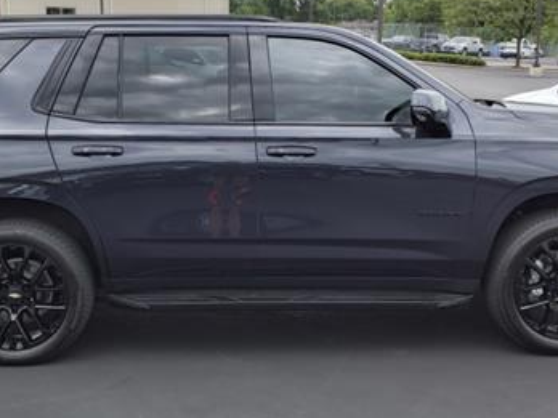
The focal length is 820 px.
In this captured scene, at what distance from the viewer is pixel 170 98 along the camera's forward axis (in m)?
4.43

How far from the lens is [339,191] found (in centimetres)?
439

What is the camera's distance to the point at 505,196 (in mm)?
4478

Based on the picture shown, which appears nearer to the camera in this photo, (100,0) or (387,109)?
(387,109)

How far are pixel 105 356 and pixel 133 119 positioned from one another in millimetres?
1357

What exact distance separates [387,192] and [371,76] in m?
0.66

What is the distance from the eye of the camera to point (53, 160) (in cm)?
430

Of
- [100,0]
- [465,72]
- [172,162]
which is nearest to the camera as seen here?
[172,162]

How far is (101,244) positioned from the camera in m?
4.41

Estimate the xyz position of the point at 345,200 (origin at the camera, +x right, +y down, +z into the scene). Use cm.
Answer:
(36, -4, 440)

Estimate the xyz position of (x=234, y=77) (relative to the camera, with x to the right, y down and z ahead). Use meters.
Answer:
(-0.24, -0.72, 4.46)

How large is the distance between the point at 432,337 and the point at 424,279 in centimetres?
56

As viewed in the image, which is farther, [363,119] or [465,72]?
[465,72]

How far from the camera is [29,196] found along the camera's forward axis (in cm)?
432

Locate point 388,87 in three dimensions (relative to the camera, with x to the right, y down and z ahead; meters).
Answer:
(0.61, -0.67, 4.52)

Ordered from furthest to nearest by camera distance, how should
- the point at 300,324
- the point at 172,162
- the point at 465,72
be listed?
1. the point at 465,72
2. the point at 300,324
3. the point at 172,162

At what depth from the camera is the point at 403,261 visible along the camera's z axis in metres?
4.50

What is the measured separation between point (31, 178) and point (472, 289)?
2493 millimetres

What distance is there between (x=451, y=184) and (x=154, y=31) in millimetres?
1834

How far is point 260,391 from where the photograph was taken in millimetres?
4148

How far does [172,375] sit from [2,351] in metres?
0.96

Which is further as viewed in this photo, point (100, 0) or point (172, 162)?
point (100, 0)

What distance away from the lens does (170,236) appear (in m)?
4.40
